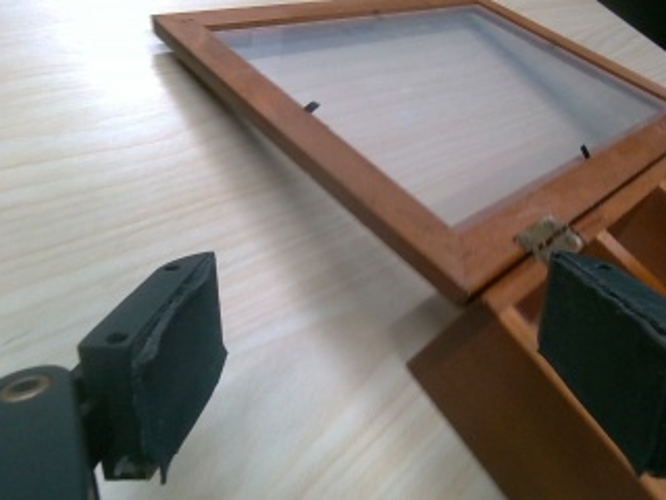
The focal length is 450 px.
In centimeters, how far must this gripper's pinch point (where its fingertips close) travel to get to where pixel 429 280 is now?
3.1

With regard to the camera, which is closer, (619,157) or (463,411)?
(463,411)

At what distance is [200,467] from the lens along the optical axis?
12.6cm

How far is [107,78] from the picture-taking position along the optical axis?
0.20 metres

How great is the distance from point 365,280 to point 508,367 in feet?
0.23

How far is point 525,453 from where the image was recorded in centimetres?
13.3

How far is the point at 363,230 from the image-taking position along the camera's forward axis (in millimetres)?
195

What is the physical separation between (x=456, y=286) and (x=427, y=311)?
0.176ft

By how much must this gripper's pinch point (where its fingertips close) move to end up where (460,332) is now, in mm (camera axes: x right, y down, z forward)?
(27, 18, 23)

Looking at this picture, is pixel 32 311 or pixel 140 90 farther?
pixel 140 90

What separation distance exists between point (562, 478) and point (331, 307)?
8.9cm

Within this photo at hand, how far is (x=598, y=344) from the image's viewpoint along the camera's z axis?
0.08 m

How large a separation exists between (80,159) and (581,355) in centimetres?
17.6

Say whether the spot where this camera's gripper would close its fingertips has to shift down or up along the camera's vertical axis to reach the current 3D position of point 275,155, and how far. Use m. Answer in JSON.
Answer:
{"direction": "up", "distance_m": 0.049}

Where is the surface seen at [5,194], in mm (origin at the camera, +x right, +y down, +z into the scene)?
(-112, -19, 154)

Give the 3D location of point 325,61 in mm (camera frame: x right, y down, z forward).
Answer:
(-4, -109, 260)

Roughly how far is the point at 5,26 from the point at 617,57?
0.48 metres

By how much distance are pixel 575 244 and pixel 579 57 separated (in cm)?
31.6

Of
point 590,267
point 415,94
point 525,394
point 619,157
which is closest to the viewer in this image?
point 590,267

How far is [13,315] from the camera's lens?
133 millimetres

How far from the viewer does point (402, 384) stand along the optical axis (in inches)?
6.30

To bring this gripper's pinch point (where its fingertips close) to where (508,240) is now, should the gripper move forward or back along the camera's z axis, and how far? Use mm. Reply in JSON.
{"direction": "forward", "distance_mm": 32}

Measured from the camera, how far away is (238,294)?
6.30 inches

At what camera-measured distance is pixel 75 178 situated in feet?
0.54

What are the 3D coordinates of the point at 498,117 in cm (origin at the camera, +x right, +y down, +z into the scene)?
(10.5, -8.4, 28.5)

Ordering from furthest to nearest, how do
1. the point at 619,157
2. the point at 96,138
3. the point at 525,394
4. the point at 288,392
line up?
1. the point at 619,157
2. the point at 96,138
3. the point at 288,392
4. the point at 525,394

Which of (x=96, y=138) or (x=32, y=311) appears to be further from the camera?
(x=96, y=138)
